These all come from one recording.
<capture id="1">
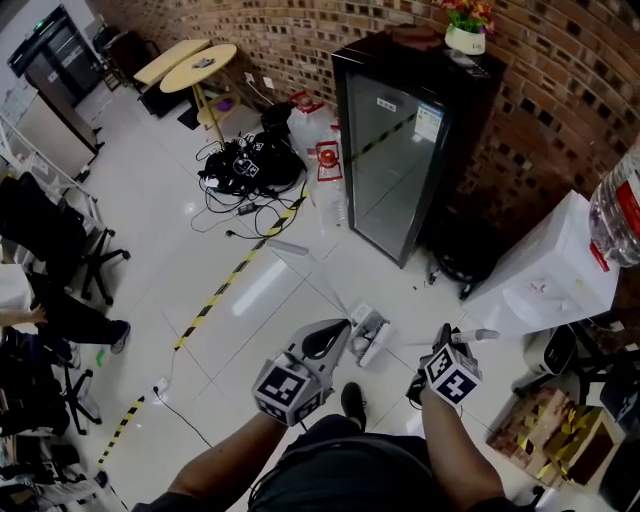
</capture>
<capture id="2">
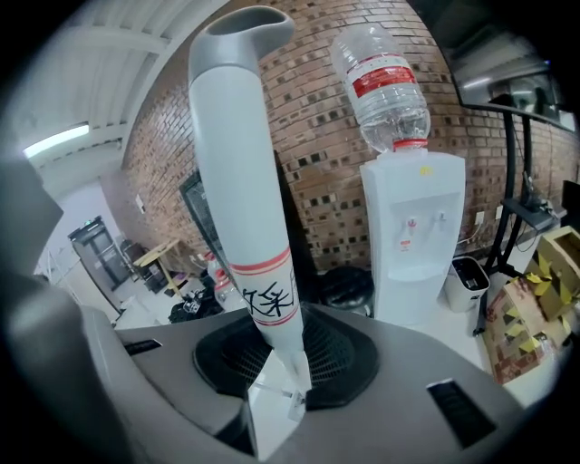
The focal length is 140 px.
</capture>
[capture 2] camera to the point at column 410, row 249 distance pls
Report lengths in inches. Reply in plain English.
16.2 inches.
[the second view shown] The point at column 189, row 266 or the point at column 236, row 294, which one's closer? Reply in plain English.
Looks like the point at column 236, row 294.
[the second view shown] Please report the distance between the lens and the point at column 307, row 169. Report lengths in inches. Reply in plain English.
Close to 30.1 inches.
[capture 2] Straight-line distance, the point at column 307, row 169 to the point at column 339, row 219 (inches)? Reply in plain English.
I get 14.9 inches.
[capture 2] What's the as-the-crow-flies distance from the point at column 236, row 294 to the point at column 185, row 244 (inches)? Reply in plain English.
Straight line: 53.8 inches.
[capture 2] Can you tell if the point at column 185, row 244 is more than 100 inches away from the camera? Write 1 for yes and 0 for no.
0
